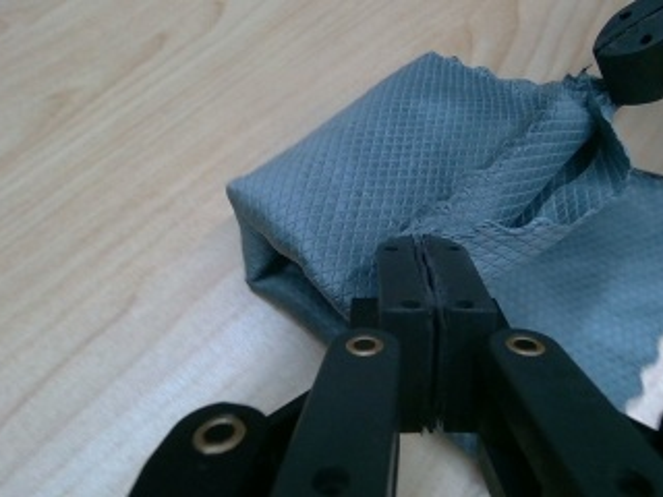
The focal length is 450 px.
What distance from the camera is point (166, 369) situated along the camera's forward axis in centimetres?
13.6

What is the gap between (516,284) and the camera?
0.446 feet

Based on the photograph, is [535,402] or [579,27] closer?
[535,402]

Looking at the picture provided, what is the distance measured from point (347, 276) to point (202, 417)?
0.048 meters

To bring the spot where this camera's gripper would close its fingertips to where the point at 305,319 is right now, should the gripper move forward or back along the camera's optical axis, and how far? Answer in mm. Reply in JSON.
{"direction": "forward", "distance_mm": 25}

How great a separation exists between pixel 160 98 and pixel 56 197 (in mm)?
56

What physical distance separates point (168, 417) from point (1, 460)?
4.3cm

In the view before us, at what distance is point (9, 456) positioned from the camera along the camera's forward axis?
0.127 meters

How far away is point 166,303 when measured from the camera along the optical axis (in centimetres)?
14.6

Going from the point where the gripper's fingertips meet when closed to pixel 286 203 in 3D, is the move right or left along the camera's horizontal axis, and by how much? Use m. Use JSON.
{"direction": "left", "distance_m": 0.031}

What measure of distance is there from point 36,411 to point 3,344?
2.5 cm

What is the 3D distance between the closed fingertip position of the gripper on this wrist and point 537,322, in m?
0.045

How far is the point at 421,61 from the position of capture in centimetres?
16.2

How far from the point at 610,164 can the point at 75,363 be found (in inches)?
6.40

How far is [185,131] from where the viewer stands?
0.592ft

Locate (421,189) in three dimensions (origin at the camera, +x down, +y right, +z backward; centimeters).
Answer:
(-1.6, 2.4, -11.8)

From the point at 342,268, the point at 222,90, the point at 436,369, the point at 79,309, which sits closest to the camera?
the point at 436,369

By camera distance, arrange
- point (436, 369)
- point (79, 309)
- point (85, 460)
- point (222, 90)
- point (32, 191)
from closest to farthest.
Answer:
point (436, 369) < point (85, 460) < point (79, 309) < point (32, 191) < point (222, 90)

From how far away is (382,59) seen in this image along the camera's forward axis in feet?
0.647

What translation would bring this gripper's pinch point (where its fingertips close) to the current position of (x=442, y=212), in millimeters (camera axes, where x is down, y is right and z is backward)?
(-16, 8, -2)

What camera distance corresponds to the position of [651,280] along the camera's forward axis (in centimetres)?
14.0

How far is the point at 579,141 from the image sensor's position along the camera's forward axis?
11.6 centimetres

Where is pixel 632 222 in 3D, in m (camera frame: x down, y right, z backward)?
(-0.009, 0.107, -0.149)

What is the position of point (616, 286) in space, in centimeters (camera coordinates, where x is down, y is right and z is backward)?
(1.3, 9.4, -14.0)

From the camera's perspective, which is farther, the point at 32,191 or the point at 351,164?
the point at 32,191

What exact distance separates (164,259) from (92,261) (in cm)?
2.3

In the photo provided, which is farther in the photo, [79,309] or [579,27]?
[579,27]
